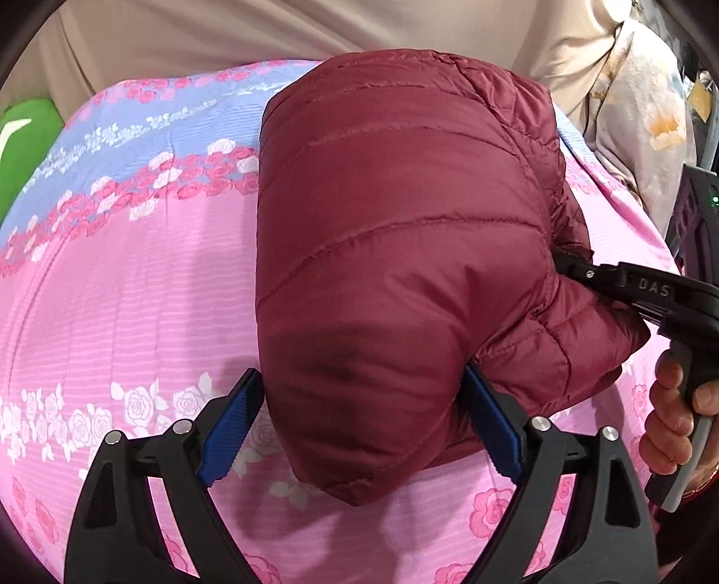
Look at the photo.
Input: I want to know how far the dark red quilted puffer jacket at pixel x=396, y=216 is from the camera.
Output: approximately 91 mm
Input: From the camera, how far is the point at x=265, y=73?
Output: approximately 361 mm
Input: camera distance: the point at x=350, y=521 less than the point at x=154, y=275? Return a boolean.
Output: true
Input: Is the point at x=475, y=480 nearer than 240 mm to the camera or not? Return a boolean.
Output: true
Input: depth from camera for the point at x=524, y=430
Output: approximately 64 mm
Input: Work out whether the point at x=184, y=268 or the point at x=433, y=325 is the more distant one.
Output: the point at x=184, y=268
